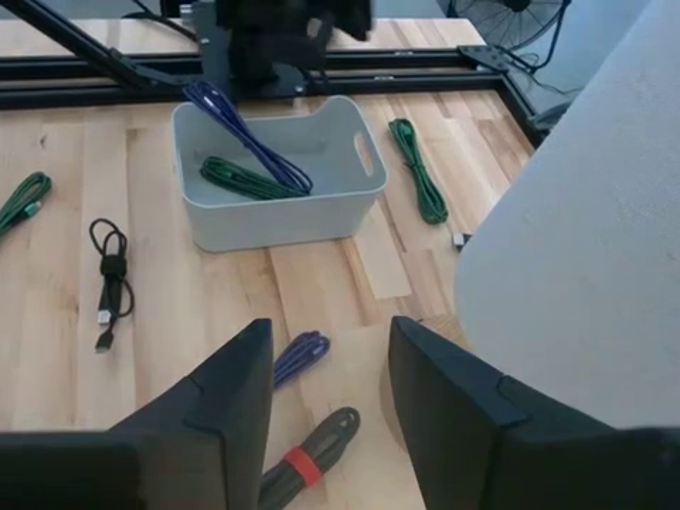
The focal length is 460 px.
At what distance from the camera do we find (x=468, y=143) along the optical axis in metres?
0.63

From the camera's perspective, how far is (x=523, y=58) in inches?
89.01

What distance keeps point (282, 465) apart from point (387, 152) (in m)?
0.40

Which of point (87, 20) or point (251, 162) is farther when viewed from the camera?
point (87, 20)

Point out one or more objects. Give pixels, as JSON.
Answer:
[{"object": "black cable", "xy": [309, 461]}]

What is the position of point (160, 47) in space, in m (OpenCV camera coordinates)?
(-0.251, -0.291, 0.619)

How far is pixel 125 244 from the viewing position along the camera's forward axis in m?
0.43

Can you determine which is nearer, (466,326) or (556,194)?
(556,194)

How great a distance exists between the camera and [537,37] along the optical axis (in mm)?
2198

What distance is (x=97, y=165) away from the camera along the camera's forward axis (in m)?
0.49

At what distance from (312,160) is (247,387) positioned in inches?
19.71

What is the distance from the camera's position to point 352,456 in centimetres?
37.9

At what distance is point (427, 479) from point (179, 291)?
38.0 cm

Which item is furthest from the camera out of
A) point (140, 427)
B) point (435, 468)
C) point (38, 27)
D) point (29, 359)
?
point (38, 27)

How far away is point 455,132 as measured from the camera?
642mm

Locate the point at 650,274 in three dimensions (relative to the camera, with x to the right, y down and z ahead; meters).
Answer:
(0.108, 0.007, 0.171)

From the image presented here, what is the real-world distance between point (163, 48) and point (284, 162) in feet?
0.96

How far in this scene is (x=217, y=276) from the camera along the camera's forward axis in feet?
1.46
